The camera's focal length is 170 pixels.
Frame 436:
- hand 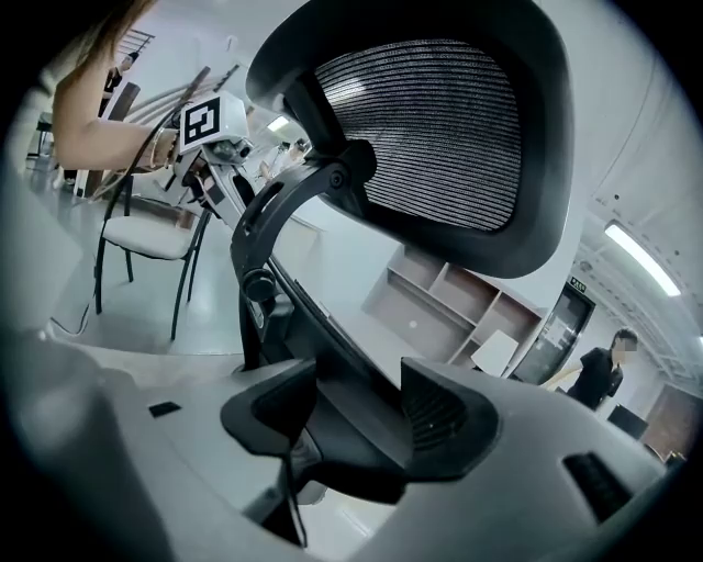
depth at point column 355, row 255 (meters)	1.4
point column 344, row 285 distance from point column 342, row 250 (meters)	0.3
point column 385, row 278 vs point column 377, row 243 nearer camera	point column 385, row 278
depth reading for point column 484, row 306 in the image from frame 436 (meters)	0.7
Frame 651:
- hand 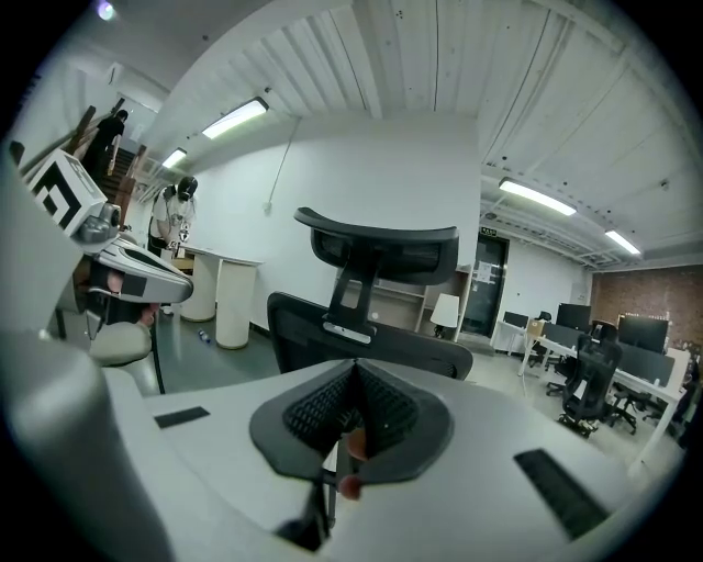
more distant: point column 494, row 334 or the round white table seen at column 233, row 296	point column 494, row 334
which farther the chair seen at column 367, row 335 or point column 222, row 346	point column 222, row 346
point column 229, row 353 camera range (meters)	1.1
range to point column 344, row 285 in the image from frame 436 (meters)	1.4
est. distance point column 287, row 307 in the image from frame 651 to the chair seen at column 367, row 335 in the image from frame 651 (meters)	0.2
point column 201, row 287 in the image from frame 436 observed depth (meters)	0.9
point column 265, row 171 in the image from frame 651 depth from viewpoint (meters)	1.6
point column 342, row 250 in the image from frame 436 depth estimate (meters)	1.5
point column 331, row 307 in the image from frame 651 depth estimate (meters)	0.3
